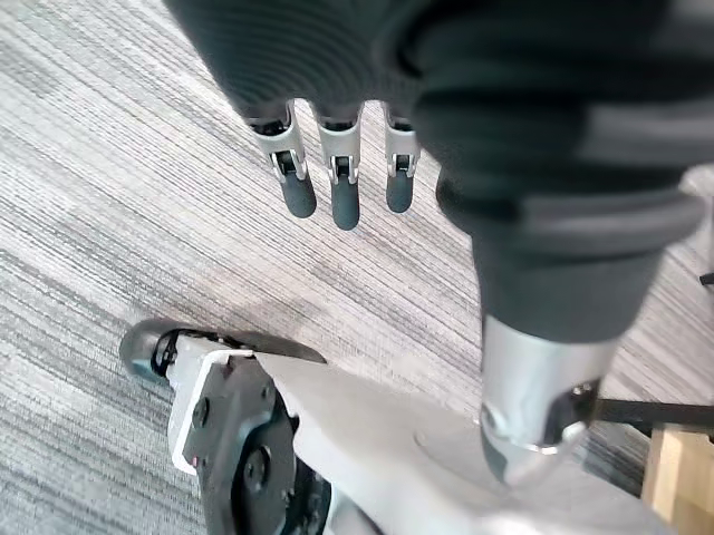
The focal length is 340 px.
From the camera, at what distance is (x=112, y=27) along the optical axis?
1.349 feet

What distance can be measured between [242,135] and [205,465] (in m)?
0.403

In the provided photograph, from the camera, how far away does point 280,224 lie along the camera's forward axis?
439 millimetres

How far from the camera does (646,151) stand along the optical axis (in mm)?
37

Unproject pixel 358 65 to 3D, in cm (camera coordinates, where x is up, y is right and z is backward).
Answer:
(4.1, -0.1, -6.4)

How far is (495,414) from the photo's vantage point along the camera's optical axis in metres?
0.070

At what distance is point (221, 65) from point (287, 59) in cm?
1.6

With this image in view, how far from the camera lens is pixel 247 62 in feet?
0.233

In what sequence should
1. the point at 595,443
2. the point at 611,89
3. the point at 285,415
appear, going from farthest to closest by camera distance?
the point at 595,443 > the point at 285,415 > the point at 611,89

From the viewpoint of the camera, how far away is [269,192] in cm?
44.3

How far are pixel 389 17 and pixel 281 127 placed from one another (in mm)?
70

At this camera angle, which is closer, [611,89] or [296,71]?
[611,89]

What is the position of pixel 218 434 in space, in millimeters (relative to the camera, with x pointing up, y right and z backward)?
(-75, -71, -163)

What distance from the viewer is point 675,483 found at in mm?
348

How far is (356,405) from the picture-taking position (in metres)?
0.114

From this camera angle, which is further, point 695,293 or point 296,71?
point 695,293

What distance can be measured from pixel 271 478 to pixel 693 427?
42.7cm

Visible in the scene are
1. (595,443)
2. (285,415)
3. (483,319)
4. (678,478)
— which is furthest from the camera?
(595,443)

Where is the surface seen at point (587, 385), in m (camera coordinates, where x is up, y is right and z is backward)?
(-0.020, 0.041, -0.062)

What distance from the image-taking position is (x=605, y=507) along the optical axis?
0.080 m

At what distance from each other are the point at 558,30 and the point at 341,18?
3.5cm

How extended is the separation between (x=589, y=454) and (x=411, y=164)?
0.528m

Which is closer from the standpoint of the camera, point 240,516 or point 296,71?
point 296,71
